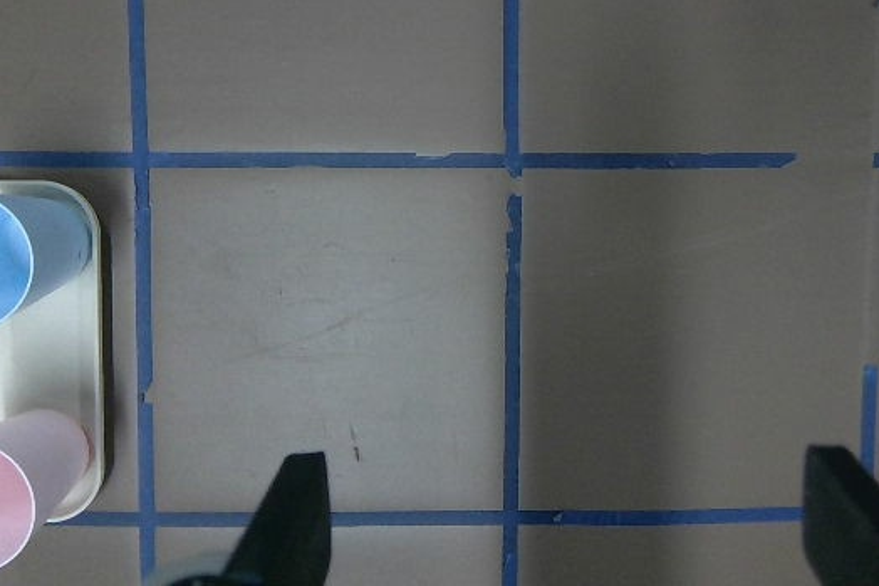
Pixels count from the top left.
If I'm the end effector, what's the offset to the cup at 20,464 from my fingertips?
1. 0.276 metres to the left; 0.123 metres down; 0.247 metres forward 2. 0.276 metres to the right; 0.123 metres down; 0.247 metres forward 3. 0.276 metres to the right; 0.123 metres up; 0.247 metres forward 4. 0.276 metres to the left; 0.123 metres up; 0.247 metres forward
1
